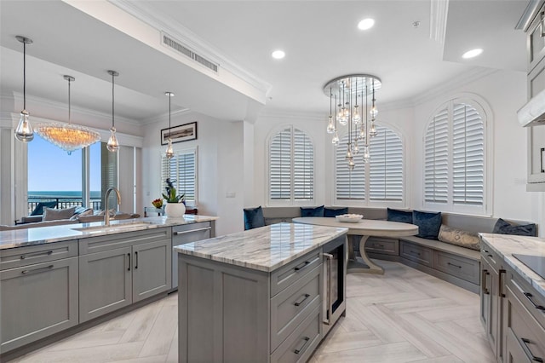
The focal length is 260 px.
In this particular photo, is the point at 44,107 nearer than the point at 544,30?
No

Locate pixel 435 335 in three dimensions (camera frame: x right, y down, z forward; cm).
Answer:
(148, 140, 234)

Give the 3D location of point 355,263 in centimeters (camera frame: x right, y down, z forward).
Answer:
(139, 137, 430)

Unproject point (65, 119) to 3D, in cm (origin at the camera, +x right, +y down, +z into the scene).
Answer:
(-443, -132, 551)

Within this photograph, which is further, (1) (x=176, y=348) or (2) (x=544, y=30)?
(1) (x=176, y=348)

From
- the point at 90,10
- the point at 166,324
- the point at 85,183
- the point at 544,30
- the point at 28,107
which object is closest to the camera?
the point at 544,30

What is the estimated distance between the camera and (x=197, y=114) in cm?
589

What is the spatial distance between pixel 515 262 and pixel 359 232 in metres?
2.20

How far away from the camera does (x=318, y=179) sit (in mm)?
5793

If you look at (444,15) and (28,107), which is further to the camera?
(28,107)

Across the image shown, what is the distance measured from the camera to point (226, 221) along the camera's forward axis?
5246 millimetres

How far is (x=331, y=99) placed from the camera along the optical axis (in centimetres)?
482

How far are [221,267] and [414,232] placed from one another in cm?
308

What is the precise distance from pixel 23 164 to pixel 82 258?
13.2 ft

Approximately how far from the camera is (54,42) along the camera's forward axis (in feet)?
7.40

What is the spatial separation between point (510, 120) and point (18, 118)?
7917 mm

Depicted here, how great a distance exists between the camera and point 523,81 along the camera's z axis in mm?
3207

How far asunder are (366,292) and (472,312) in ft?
3.53

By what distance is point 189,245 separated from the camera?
1.84m

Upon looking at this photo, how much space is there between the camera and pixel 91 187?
20.4 feet

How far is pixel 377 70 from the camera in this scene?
3625mm

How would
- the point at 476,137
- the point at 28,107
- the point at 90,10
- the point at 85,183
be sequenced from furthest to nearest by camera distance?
the point at 85,183 → the point at 28,107 → the point at 476,137 → the point at 90,10

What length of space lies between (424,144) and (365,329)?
3.54 m
